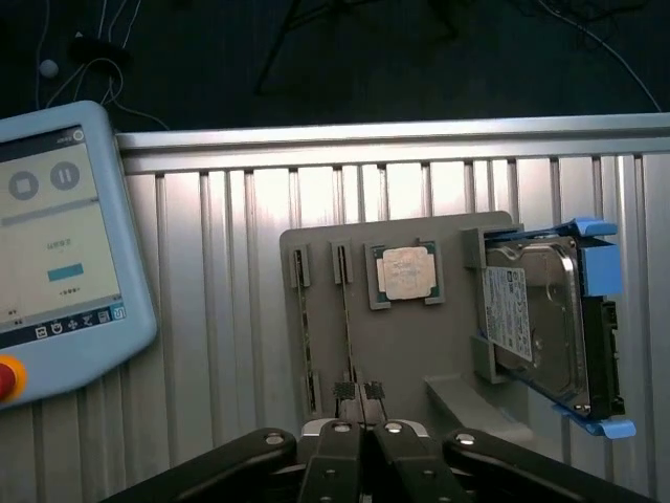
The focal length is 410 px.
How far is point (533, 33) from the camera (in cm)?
123.0
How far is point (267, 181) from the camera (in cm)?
37.4
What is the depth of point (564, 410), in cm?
24.3
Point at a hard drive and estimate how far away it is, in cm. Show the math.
Pixel: (552, 332)
Endpoints: (543, 237), (558, 403)
Size in pixels = √((558 - 543)² + (403 - 237)²) = 167 px
Real size ≈ 10.0 cm
Depth = focal length · real size / size in pixels = 410 · 10.0 / 167 = 24.6 cm
